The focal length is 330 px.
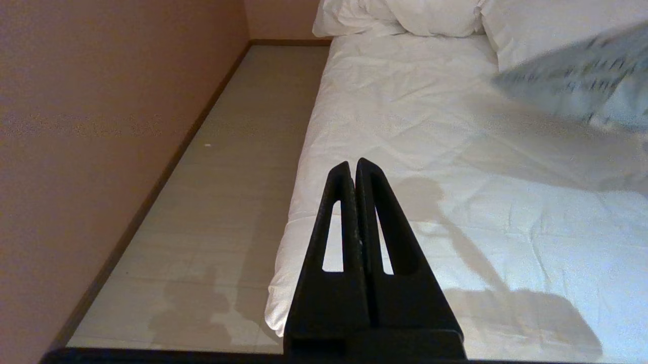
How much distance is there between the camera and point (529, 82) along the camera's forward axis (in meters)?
0.62

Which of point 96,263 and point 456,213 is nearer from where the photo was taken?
point 456,213

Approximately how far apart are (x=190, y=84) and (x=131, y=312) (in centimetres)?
103.6

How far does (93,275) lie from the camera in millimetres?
1066

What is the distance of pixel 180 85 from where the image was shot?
1.50 metres

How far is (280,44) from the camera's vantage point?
7.568ft

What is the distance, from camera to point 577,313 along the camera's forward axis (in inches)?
17.72

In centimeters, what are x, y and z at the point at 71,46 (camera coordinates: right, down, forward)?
(-72.1, -40.0, 93.0)

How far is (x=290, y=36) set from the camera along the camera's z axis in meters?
2.36

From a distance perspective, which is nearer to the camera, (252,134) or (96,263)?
(96,263)

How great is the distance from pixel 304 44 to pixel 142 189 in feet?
5.00

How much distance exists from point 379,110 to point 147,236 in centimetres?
99.4

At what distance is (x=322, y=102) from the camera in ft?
2.79

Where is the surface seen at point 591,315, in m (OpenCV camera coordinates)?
(0.361, 0.175, 0.447)

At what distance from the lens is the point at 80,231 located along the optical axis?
1.00m

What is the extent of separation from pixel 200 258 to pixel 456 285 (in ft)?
3.11

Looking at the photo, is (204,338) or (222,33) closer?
(204,338)

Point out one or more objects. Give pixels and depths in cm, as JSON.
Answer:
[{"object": "bed", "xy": [455, 167], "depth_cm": 64.0}, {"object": "wall", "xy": [101, 101], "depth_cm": 104.9}]
